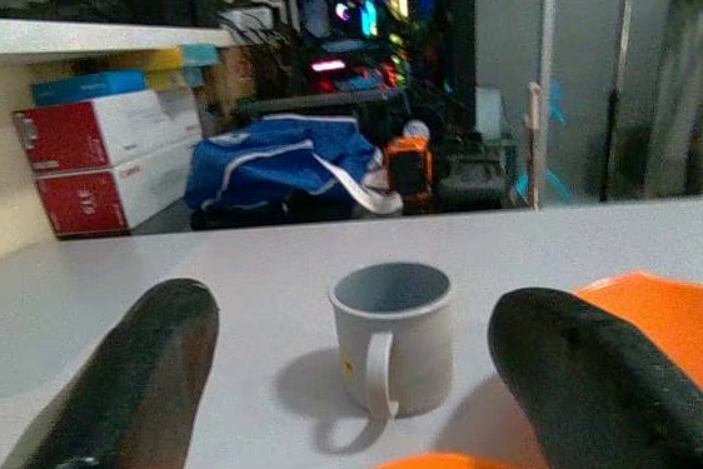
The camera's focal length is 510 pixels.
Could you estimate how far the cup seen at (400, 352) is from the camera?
~30.0 cm
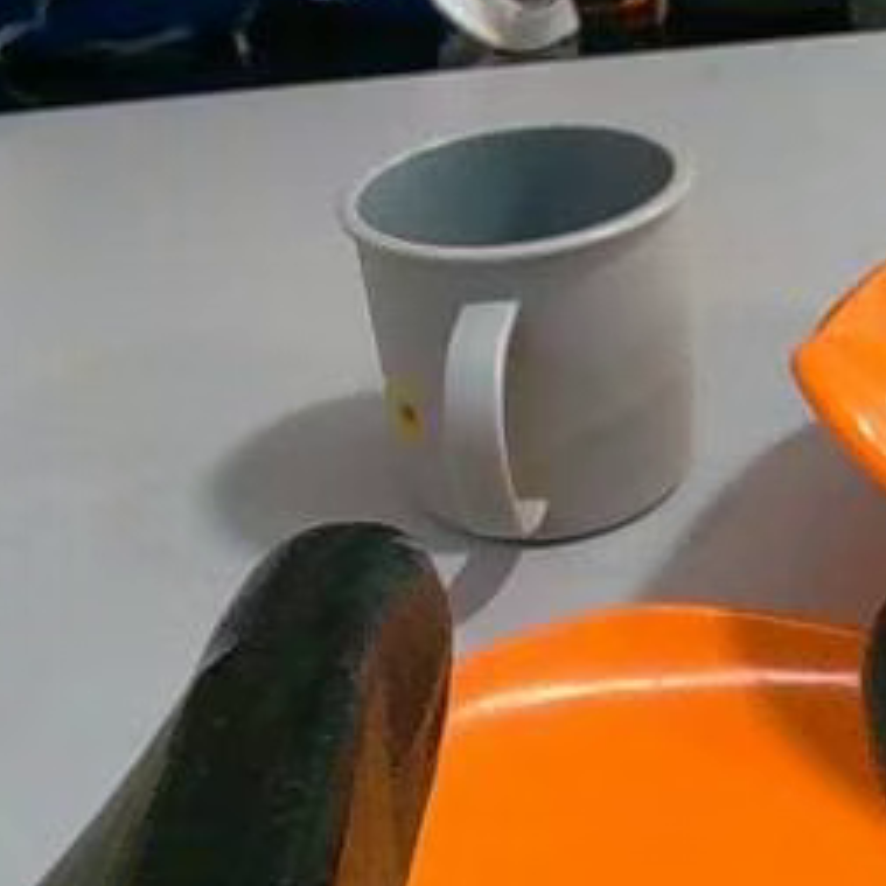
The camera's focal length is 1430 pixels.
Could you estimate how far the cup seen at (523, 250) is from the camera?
~29.4 cm
